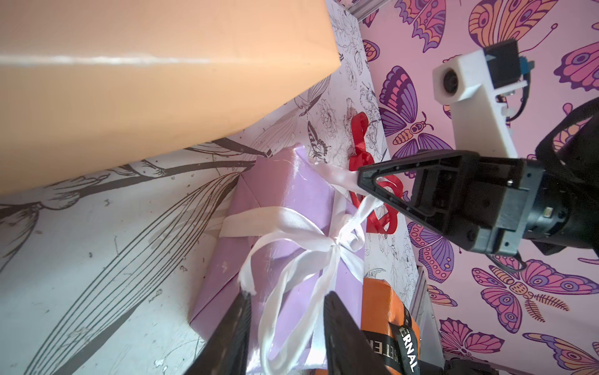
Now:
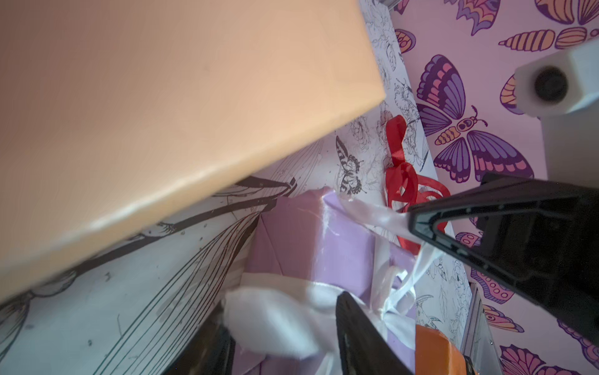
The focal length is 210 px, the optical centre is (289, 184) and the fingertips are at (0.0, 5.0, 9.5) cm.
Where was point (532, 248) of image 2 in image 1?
[436, 194]
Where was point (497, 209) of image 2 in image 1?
[415, 166]
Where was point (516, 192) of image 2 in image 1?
[427, 155]
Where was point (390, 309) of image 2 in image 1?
[344, 244]
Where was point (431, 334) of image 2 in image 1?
[378, 283]
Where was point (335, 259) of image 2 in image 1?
[302, 196]
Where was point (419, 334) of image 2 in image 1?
[369, 284]
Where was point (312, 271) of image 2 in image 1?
[284, 200]
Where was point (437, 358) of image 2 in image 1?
[381, 301]
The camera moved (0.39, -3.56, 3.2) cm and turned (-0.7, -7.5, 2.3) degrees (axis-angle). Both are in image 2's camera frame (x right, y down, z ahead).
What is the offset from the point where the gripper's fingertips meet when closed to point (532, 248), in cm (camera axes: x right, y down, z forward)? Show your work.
Same point in image 1: (436, 194)
Lens distortion: small
Corrected for the turn = (436, 194) rotated by (0.7, 7.5, -2.3) degrees = (482, 185)
Disparity in y = 185 - 248 = -63 px
Pixels from centre = 185 - 184 = 1 px
Depth = (focal length * move down - pixels from centre * move ahead) / disparity = (210 * (-3.56) - 1 * 3.2) / (-63) = (-747.6 - 3.2) / (-63) = -750.8 / (-63) = 11.9 cm
Right of the camera ≈ 13.8 cm
Down from the camera ≈ 3.4 cm
Offset = (right, down, depth) - fingertips = (13.8, 3.4, 11.9) - (0.0, 5.0, 9.5) = (13.8, -1.6, 2.4) cm
Would closing now pinch that exact spot? no
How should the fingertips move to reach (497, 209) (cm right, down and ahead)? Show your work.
Same point in image 1: (415, 166)
Lens distortion: small
Corrected for the turn = (415, 166) rotated by (0.7, 7.5, -2.3) degrees = (455, 155)
Disparity in y = 155 - 209 = -54 px
Pixels from centre = 155 - 184 = -29 px
Depth = (focal length * move down - pixels from centre * move ahead) / disparity = (210 * (-3.56) - (-29) * 3.2) / (-54) = (-747.6 - (-92.8)) / (-54) = -654.8 / (-54) = 12.1 cm
Right of the camera = (x - centre x) * depth / focal length = (497 - 289) * 12.1 / 210 = 12.0 cm
Down from the camera = (y - centre y) * depth / focal length = (209 - 184) * 12.1 / 210 = 1.4 cm
Offset = (right, down, depth) - fingertips = (12.0, 1.4, 12.1) - (0.0, 5.0, 9.5) = (12.0, -3.6, 2.6) cm
Would closing now pinch that exact spot? no
